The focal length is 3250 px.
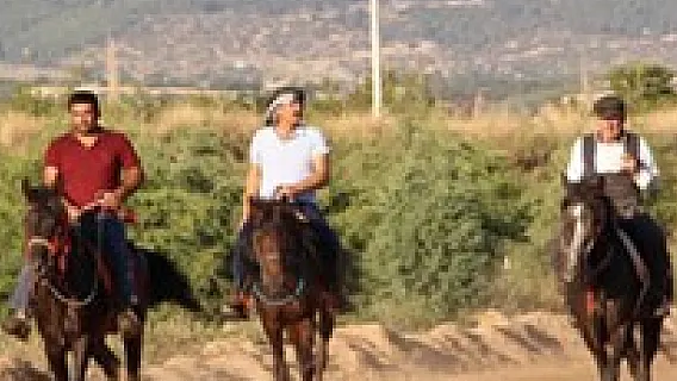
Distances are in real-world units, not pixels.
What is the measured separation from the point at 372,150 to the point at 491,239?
596cm

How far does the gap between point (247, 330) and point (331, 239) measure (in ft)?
37.5

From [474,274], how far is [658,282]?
92.5ft

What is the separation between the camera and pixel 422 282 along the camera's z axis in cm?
5095

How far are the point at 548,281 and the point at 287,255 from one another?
21.0 metres

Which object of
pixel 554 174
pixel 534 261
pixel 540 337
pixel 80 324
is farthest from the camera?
pixel 554 174

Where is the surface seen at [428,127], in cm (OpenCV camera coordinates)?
(162, -113, 5871)

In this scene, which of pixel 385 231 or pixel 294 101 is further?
pixel 385 231

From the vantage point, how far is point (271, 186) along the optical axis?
24.7 m

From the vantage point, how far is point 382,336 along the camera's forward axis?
3406cm

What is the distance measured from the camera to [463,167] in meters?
55.1

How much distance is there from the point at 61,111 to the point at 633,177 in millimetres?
38014

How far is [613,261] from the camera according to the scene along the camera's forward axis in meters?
22.0

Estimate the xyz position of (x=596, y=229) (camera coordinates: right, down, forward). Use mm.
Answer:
(1721, 258, 21684)

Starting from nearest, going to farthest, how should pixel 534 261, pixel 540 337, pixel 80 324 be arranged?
pixel 80 324 → pixel 540 337 → pixel 534 261

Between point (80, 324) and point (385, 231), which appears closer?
point (80, 324)

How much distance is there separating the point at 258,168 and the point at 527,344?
11.2 m

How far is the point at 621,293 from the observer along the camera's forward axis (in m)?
22.1

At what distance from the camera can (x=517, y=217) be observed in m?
56.6

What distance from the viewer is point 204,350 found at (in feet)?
111

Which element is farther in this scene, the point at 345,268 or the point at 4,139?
the point at 4,139

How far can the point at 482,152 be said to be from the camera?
5954 centimetres

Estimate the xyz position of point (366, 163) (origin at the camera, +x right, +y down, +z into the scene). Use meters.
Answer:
(0.50, -0.48, 57.72)
